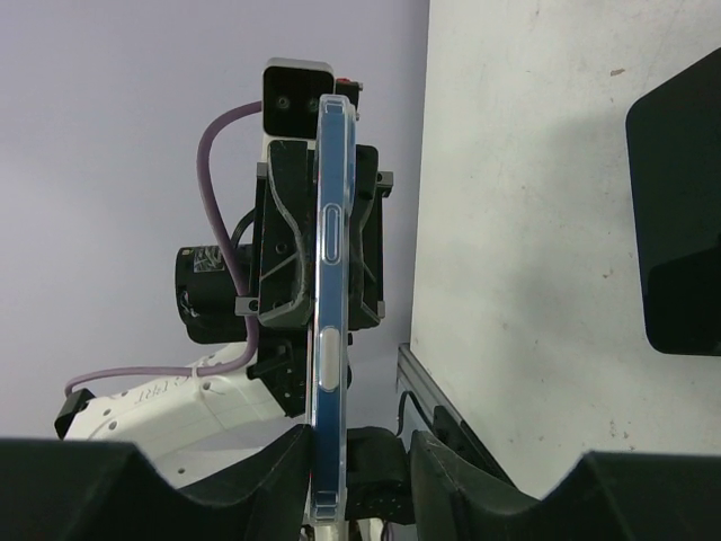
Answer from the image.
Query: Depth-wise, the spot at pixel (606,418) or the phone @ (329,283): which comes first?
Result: The phone @ (329,283).
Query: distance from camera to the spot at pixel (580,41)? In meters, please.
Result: About 0.298 m.
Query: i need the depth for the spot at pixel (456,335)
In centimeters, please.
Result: About 52.1 cm.
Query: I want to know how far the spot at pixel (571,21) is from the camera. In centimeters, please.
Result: About 30.5 cm.
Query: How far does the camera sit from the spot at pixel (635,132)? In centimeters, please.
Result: About 24.8 cm.
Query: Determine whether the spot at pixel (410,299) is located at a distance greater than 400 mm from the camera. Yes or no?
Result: Yes.
